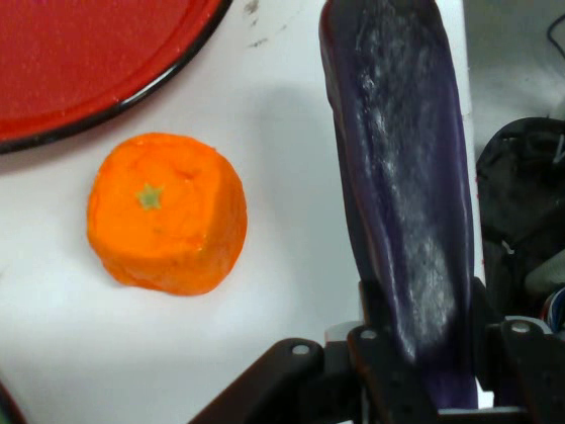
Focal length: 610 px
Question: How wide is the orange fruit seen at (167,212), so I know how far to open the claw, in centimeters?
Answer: 6.7cm

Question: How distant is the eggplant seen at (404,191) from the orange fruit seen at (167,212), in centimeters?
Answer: 9.4cm

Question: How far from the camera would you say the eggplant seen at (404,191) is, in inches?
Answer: 6.9in

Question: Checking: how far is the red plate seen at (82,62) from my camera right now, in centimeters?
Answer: 28.1cm

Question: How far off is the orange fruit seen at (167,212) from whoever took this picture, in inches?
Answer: 8.8in

